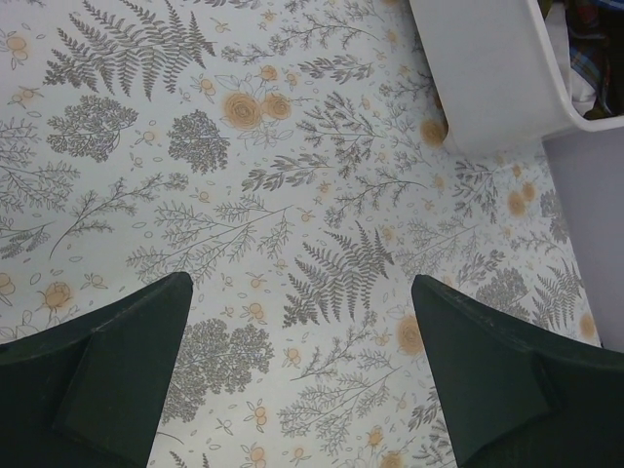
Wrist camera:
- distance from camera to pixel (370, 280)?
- 43.1 cm
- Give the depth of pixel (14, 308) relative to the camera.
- 28.4 cm
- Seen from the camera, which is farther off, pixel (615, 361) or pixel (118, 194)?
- pixel (118, 194)
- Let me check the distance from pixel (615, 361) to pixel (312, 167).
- 36.8 cm
